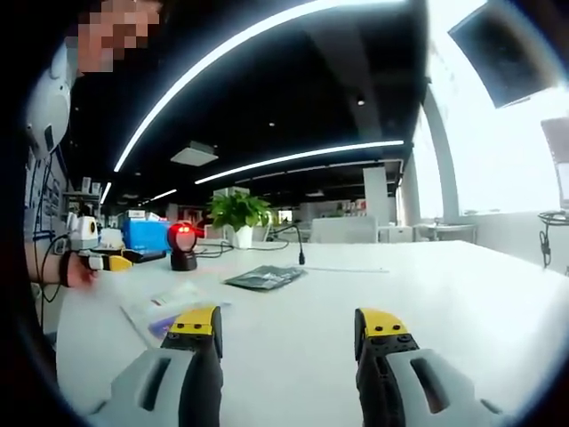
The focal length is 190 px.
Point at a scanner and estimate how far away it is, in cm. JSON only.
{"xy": [183, 241], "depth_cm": 45.9}
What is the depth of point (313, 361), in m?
0.13
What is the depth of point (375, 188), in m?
5.17
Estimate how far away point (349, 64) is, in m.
1.74
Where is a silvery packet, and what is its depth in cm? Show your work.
Location: (265, 277)
Endpoints: (230, 277), (298, 277)
Size in pixels = 298 - 230 = 68 px
Actual size ~ 15.6 cm
Distance = focal length * actual size / size in pixels = 190 * 15.6 / 68 = 43.6 cm
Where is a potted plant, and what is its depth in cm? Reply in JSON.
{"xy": [240, 218], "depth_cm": 94.2}
